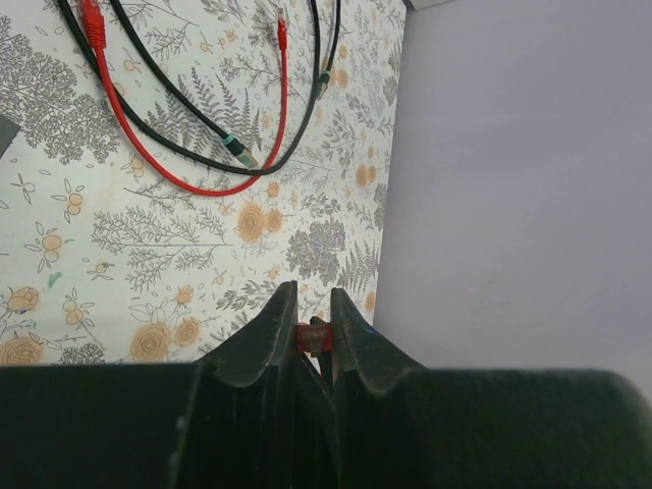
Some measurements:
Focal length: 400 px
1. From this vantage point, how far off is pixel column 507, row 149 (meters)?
0.708 meters
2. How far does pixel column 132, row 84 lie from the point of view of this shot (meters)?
0.332 meters
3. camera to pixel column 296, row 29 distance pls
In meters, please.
0.505 meters
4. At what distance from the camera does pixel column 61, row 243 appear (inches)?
11.7 inches
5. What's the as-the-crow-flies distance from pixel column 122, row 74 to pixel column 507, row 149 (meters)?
0.631 meters
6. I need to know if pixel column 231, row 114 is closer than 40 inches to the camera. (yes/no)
yes
